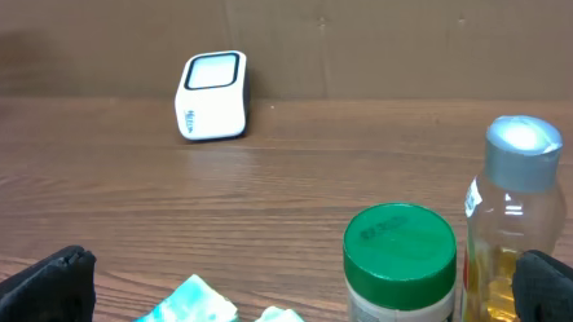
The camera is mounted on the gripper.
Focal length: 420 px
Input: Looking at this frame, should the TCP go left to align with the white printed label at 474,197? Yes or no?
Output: No.
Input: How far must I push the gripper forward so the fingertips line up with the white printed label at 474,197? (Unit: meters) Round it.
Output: ~0.10 meters.
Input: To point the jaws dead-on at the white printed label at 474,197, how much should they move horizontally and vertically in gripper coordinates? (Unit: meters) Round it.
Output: Right by 0.08 meters, down by 0.05 meters.
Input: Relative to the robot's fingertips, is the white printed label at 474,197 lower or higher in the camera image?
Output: Higher.
